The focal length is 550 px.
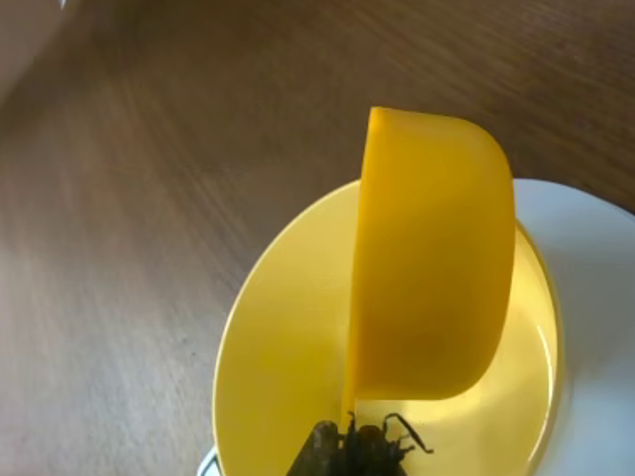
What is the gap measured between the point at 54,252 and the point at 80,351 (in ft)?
0.43

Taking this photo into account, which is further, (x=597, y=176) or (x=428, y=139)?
(x=597, y=176)

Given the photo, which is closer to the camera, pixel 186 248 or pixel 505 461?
pixel 505 461

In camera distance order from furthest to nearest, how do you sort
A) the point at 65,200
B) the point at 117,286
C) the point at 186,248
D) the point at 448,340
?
1. the point at 65,200
2. the point at 117,286
3. the point at 186,248
4. the point at 448,340

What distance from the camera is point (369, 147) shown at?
0.10m

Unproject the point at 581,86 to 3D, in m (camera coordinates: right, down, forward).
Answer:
(0.121, -0.069, 0.243)

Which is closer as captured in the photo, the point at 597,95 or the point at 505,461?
the point at 505,461

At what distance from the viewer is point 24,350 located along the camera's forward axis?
47.3 centimetres

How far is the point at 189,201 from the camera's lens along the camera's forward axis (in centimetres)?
40.7

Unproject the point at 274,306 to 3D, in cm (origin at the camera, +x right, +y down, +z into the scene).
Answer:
(-1.6, 2.6, 20.5)

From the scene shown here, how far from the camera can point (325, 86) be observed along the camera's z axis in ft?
1.19

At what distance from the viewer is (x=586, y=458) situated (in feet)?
0.49

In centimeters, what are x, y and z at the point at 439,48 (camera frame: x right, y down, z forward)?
(7.0, -10.8, 31.0)

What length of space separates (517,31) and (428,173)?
22.1cm

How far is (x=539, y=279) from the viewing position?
5.35 inches

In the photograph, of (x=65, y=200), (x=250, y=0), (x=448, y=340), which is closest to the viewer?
(x=448, y=340)

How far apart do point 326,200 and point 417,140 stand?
9.0 cm

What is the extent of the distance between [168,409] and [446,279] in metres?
0.28

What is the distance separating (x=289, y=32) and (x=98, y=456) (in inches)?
12.66

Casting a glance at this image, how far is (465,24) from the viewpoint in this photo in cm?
30.5

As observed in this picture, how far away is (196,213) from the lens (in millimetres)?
394

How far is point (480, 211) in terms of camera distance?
0.318 feet

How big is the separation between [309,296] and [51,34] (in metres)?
0.75
